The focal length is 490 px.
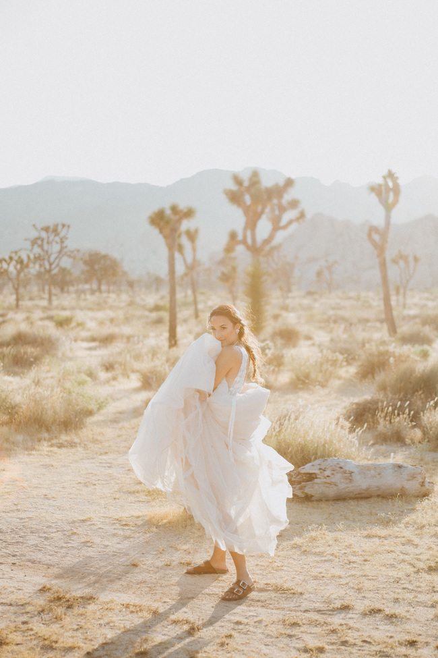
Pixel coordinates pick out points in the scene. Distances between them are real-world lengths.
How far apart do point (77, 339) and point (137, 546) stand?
14.6 metres

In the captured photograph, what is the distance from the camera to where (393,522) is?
442cm

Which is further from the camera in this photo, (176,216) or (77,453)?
(176,216)

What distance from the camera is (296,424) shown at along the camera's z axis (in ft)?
19.9

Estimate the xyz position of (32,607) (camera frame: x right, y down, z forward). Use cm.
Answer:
(-116, 173, 306)

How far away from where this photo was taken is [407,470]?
16.3 ft

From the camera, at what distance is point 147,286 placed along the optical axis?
254 ft

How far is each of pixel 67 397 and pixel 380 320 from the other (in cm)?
2193

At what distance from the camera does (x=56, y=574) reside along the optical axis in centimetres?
351

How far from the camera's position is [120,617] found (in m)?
2.99

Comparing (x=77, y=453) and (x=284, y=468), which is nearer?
(x=284, y=468)

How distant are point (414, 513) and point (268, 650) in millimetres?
2409

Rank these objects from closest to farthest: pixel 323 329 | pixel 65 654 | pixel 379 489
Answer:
pixel 65 654 < pixel 379 489 < pixel 323 329

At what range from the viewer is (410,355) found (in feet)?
37.5

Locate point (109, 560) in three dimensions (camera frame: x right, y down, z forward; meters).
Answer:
(-0.84, 1.77, 3.76)

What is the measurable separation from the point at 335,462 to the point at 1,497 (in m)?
3.37

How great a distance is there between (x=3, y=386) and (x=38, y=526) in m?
4.06

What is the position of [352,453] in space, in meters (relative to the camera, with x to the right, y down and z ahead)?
(1.58, 1.47, 5.82)

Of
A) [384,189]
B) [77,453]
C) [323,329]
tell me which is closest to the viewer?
[77,453]

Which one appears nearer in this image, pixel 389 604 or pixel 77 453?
pixel 389 604

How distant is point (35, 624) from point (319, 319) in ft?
82.6

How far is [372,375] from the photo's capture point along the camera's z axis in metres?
11.1

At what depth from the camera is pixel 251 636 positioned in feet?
9.27
